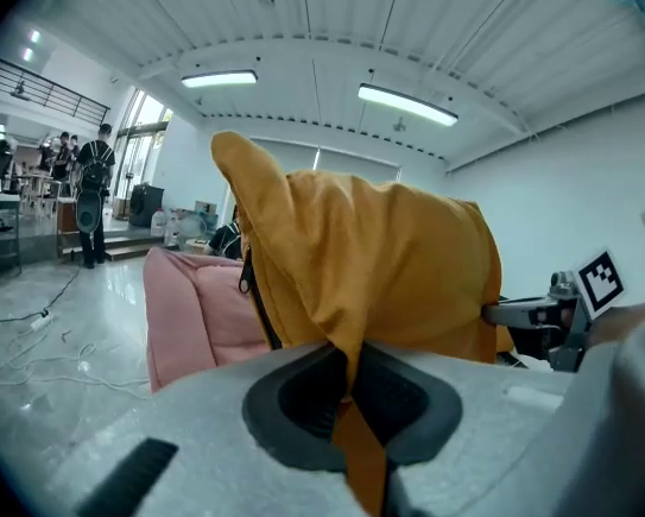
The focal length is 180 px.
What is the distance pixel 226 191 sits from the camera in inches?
138.73

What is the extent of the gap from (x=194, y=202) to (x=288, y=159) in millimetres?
2320

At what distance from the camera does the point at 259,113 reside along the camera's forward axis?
293.1 centimetres

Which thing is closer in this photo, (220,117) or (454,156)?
(454,156)

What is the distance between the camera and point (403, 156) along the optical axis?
123.67 inches

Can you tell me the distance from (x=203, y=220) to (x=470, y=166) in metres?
5.120

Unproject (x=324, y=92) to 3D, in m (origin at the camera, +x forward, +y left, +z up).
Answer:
(2.038, 0.037, 2.425)

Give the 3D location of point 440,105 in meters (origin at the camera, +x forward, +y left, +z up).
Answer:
(1.576, -1.481, 2.021)

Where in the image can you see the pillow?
(370,260)

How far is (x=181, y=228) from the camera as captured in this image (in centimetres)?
308.1

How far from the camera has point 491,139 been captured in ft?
5.529

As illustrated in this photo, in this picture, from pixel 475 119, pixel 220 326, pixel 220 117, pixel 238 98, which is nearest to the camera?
pixel 220 326

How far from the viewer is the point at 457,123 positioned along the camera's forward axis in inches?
68.73

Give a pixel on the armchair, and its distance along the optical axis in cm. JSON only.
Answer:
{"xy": [197, 314], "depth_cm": 35.1}

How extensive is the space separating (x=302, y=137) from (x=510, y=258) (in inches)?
162.44

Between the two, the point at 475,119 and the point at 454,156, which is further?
the point at 454,156

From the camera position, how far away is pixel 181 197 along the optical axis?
11.655ft

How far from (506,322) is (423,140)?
3.691m

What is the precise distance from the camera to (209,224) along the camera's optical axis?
127.43 inches
